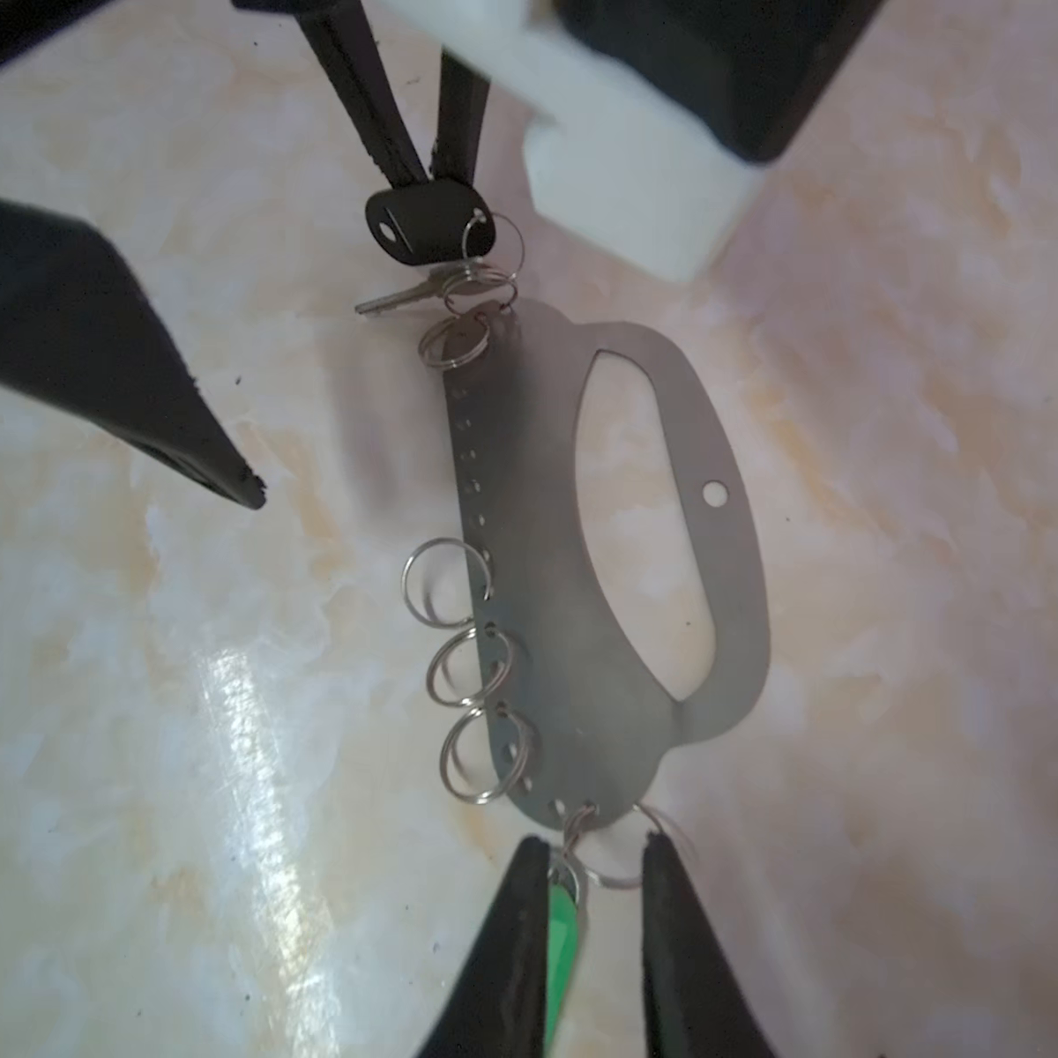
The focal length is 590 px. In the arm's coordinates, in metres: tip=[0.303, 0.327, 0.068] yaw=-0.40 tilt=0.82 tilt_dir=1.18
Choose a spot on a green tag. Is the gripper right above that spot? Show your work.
Green tag: pixel (563, 938)
Where the gripper would land: (588, 831)
Offset right in the image ≈ -0.006 m
Offset up in the image ≈ -0.022 m
Image right, in the arm's axes = (cos(yaw), sin(yaw)) = (cos(-0.40), sin(-0.40)) = (0.921, -0.389)
Image up, in the arm's axes = (-sin(yaw), cos(yaw)) = (0.389, 0.921)
Move = offset right · image right + offset up · image up = -0.006 · (0.921, -0.389) + (-0.022) · (0.389, 0.921) = (-0.014, -0.018) m
Target = tip + move = (0.303, 0.327) + (-0.014, -0.018) = (0.289, 0.309) m
Length of the move = √((-0.014)² + (-0.018)²) = 0.023 m
Lined up (within 0.02 m)? 0.023 ≥ 0.02, so no
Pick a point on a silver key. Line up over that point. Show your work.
Silver key: pixel (440, 277)
Where the gripper would land: (588, 831)
Offset right in the image ≈ -0.049 m
Offset up in the image ≈ 0.160 m
Image right, in the arm's axes = (cos(yaw), sin(yaw)) = (cos(-0.40), sin(-0.40)) = (0.921, -0.389)
Image up, in the arm's axes = (-sin(yaw), cos(yaw)) = (0.389, 0.921)
Move = offset right · image right + offset up · image up = -0.049 · (0.921, -0.389) + 0.160 · (0.389, 0.921) = (0.017, 0.166) m
Target = tip + move = (0.303, 0.327) + (0.017, 0.166) = (0.320, 0.493) m
Length of the move = √(0.017² + 0.166²) = 0.167 m
Lined up already (within 0.02 m)? 0.167 ≥ 0.02, so no
